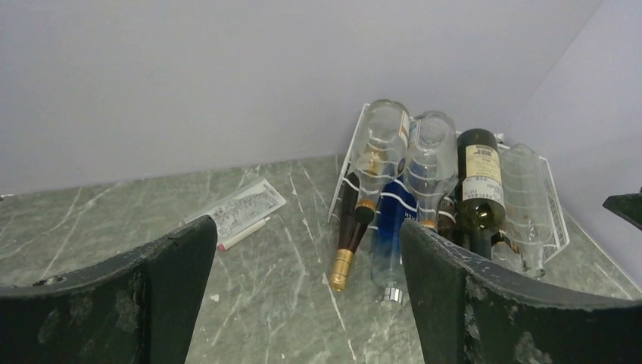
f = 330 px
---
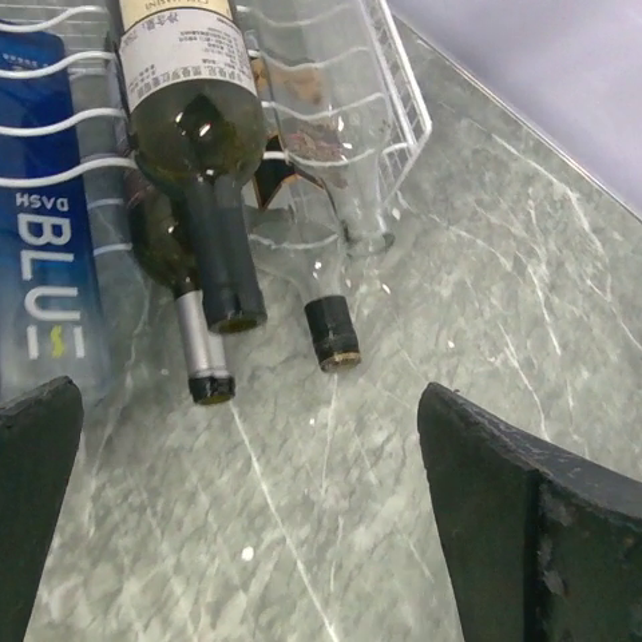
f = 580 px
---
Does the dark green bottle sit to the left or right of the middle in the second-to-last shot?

right

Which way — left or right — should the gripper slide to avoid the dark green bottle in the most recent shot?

right

